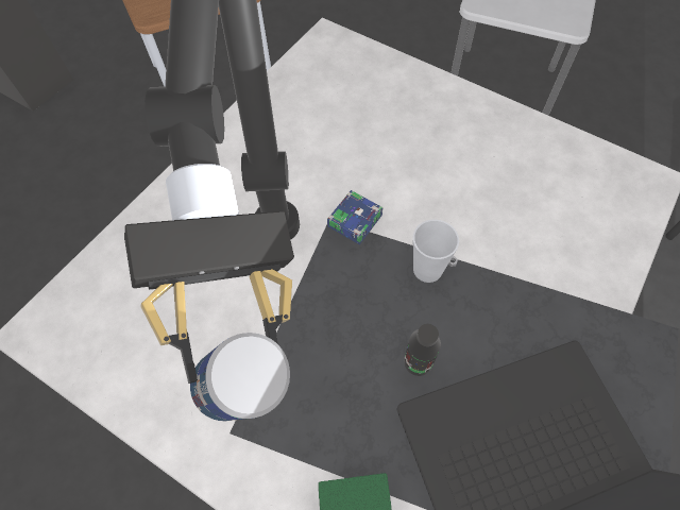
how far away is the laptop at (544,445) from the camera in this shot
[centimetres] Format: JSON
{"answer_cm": 77.0}
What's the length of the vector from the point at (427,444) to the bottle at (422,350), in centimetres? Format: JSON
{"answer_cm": 14.8}
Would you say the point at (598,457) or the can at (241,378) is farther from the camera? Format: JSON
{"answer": "point at (598,457)"}
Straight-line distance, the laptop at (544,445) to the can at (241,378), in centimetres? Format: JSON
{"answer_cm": 53.1}
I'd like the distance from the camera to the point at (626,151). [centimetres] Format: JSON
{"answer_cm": 106.0}
